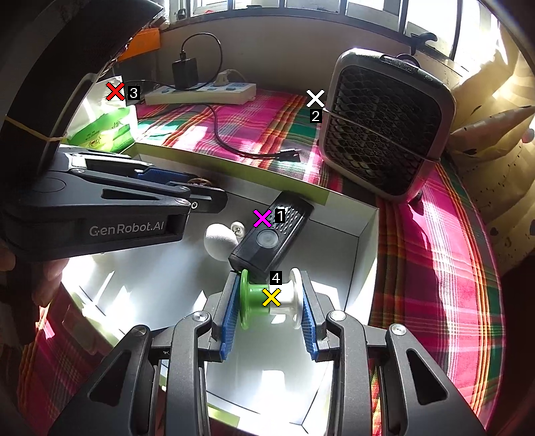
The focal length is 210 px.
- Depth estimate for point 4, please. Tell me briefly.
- I'd say 3.9 in.
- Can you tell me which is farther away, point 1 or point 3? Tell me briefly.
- Point 3 is farther.
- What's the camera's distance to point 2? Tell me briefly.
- Depth: 14.9 in.
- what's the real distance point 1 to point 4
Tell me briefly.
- That's roughly 2.1 in.
